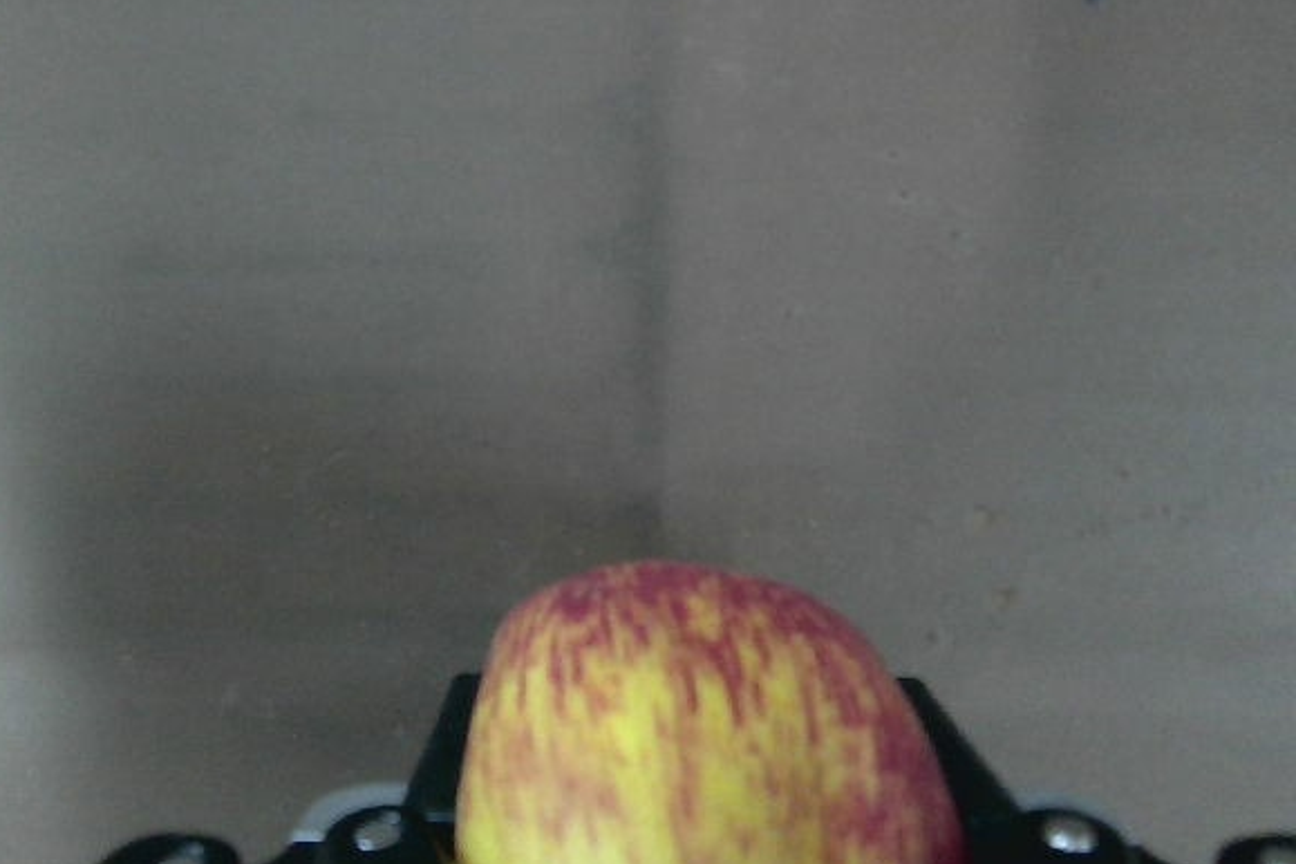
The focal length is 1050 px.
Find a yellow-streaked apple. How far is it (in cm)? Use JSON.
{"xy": [697, 753], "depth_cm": 10.2}
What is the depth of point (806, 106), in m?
0.15
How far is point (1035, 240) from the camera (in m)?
0.16
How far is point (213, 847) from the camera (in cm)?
10.5
